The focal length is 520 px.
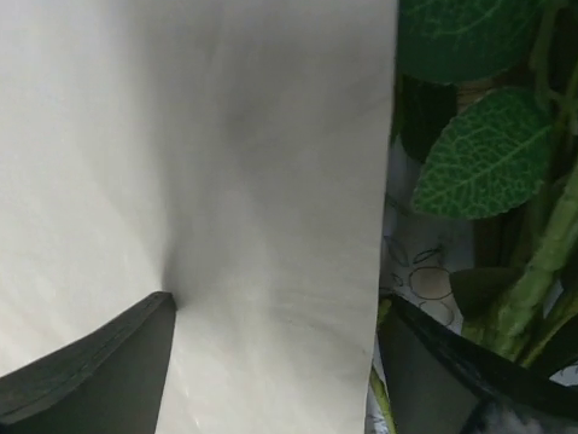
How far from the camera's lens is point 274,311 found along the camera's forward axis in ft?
0.541

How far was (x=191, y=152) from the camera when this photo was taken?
0.150m

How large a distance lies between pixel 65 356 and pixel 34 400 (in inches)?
0.93

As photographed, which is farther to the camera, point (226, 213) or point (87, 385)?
point (226, 213)

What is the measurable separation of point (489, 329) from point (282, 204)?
0.061 m

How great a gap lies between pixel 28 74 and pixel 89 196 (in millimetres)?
44

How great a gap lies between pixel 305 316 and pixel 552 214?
78 millimetres

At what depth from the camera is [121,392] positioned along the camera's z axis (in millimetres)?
98

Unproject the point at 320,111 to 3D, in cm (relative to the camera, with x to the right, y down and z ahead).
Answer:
(0.7, -2.5, 12.5)

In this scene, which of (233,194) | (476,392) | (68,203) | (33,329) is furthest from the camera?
(33,329)

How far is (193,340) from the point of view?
0.634 ft

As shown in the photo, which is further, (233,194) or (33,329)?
(33,329)

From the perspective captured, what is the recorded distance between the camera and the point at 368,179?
0.126 metres

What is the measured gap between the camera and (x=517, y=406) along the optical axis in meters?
0.067

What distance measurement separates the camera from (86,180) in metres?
0.178

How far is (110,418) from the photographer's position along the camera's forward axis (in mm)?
92

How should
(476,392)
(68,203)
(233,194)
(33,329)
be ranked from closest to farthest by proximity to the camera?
(476,392) → (233,194) → (68,203) → (33,329)

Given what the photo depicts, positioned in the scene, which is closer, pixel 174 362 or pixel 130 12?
pixel 130 12

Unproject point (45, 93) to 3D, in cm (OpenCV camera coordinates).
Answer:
(-7.9, -4.0, 16.8)

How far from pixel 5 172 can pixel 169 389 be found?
4.23 inches

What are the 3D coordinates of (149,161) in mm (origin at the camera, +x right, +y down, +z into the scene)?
(-43, -17, 160)

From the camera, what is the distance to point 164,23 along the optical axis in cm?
13.4

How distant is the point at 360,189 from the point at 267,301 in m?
0.054
